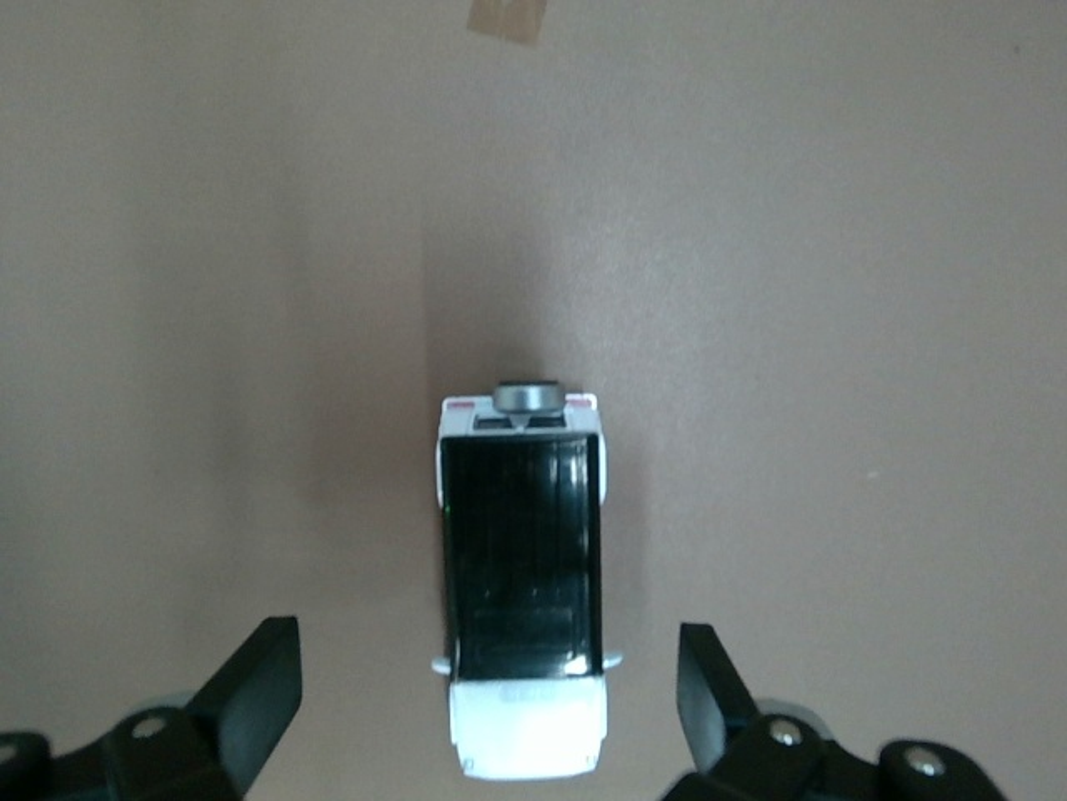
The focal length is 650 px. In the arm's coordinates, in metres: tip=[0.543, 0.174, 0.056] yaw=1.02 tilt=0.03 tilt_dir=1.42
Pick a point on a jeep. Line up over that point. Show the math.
Jeep: at (520, 584)
Spot straight below the gripper: (496, 610)
Error right in the image ≈ 0.006 m
Error up in the image ≈ 0.007 m
Image right, in the arm's axes = (cos(yaw), sin(yaw)) = (cos(1.02), sin(1.02)) = (0.523, 0.852)
Image up, in the arm's axes = (-sin(yaw), cos(yaw)) = (-0.852, 0.523)
Move = error right × image right + error up × image up = 0.006 × (0.523, 0.852) + 0.007 × (-0.852, 0.523) = (-0.003, 0.009) m
New position = tip + move = (0.543, 0.174) + (-0.003, 0.009) = (0.540, 0.183) m
Distance to move = √((-0.003)² + 0.009²) = 0.009 m
Lined up already (within 0.02 m)? 0.009 < 0.02, so yes
